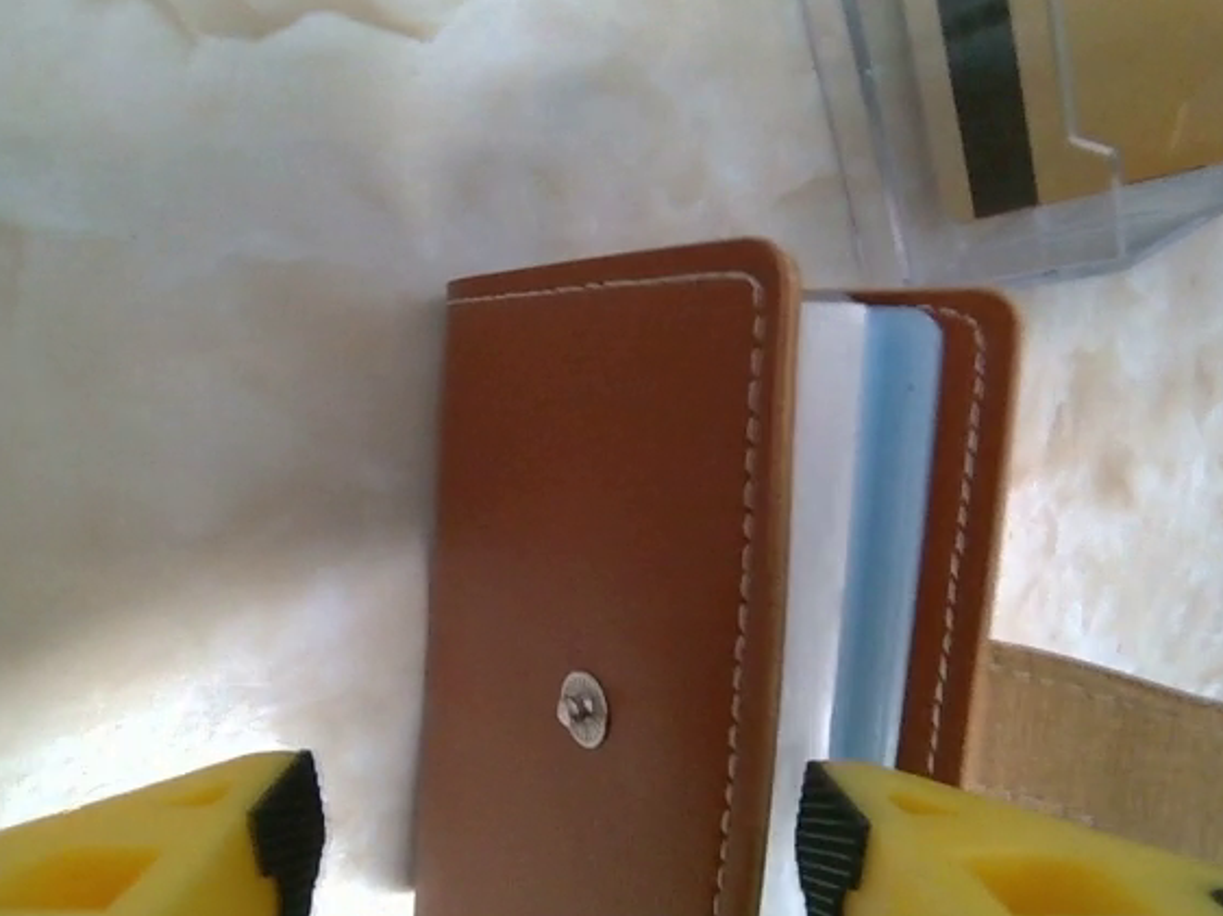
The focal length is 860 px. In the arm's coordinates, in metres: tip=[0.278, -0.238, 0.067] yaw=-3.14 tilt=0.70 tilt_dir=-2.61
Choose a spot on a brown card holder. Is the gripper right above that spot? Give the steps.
Brown card holder: pixel (601, 610)
Where the gripper would land: (363, 665)
Gap right in the image ≈ 0.010 m
Gap up in the image ≈ 0.018 m
Image right, in the arm's axes = (cos(yaw), sin(yaw)) = (cos(-3.14), sin(-3.14)) = (-1.000, -0.002)
Image up, in the arm's axes = (-sin(yaw), cos(yaw)) = (0.002, -1.000)
Move = gap right × image right + gap up × image up = 0.010 × (-1.000, -0.002) + 0.018 × (0.002, -1.000) = (-0.010, -0.018) m
New position = tip + move = (0.278, -0.238) + (-0.010, -0.018) = (0.268, -0.256) m
Distance to move = √((-0.010)² + (-0.018)²) = 0.021 m
Lined up (within 0.02 m)? 0.021 ≥ 0.02, so no
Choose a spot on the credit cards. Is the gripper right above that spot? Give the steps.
Credit cards: pixel (1089, 66)
Where the gripper would land: (363, 665)
Gap right in the image ≈ 0.127 m
Gap up in the image ≈ 0.105 m
Image right, in the arm's axes = (cos(yaw), sin(yaw)) = (cos(-3.14), sin(-3.14)) = (-1.000, -0.002)
Image up, in the arm's axes = (-sin(yaw), cos(yaw)) = (0.002, -1.000)
Move = gap right × image right + gap up × image up = 0.127 × (-1.000, -0.002) + 0.105 × (0.002, -1.000) = (-0.127, -0.105) m
New position = tip + move = (0.278, -0.238) + (-0.127, -0.105) = (0.151, -0.343) m
Distance to move = √((-0.127)² + (-0.105)²) = 0.165 m
Lined up (within 0.02 m)? 0.165 ≥ 0.02, so no
